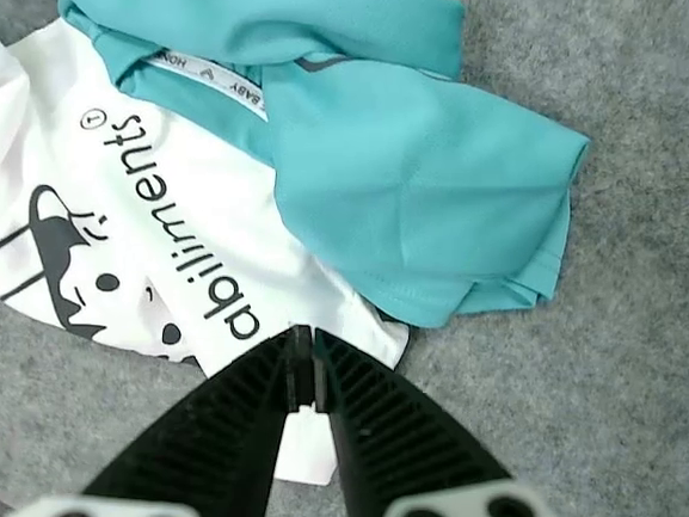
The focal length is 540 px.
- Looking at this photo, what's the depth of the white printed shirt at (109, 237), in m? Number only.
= 0.240
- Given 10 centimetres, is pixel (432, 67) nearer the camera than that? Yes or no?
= no
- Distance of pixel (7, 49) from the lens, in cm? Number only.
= 26.3
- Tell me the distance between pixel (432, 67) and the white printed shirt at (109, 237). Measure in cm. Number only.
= 15.6
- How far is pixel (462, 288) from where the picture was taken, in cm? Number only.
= 24.0
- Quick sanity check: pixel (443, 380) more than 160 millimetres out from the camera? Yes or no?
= yes
